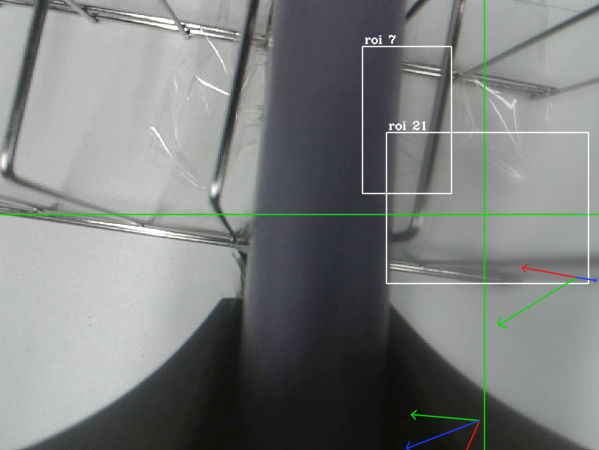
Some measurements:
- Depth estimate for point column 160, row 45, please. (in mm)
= 191
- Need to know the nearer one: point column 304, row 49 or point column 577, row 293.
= point column 304, row 49
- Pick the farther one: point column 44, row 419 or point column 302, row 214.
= point column 44, row 419
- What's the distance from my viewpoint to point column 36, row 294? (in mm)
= 184
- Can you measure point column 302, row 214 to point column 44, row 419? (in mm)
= 157
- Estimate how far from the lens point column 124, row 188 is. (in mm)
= 188
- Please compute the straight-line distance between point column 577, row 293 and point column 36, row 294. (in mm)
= 218
